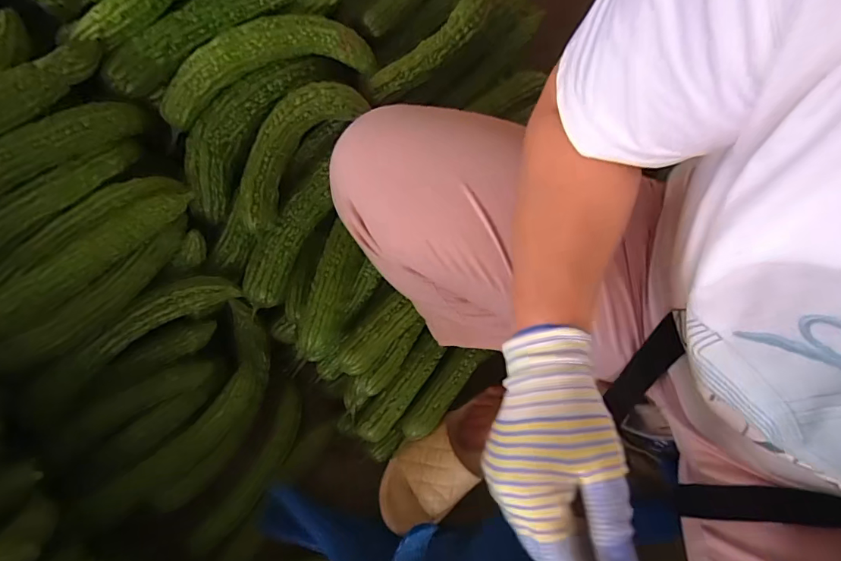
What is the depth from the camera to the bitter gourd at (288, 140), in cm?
53.4
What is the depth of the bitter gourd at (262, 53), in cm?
51.9
